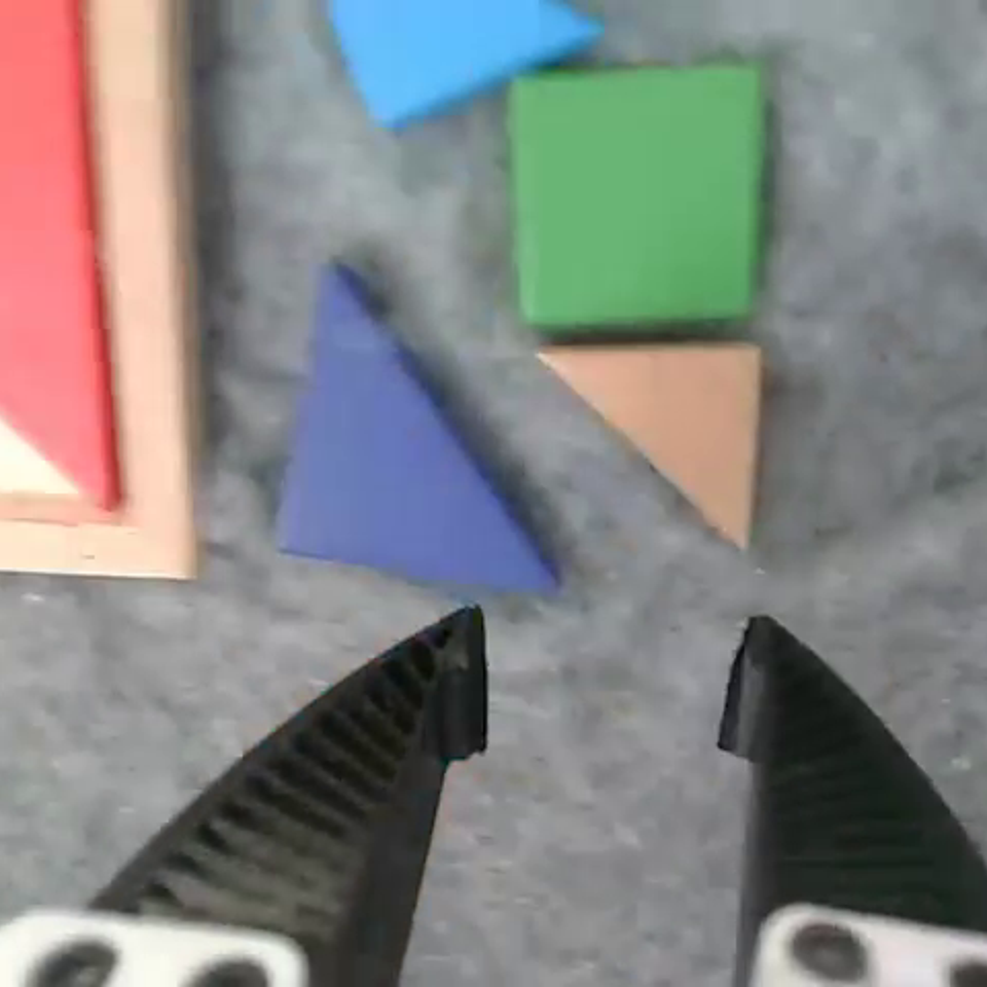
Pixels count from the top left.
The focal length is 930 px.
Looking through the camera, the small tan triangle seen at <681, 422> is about 14.5 cm away.
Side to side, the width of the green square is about 3.5 cm.
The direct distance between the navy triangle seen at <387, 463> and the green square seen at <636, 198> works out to 5.4 cm.
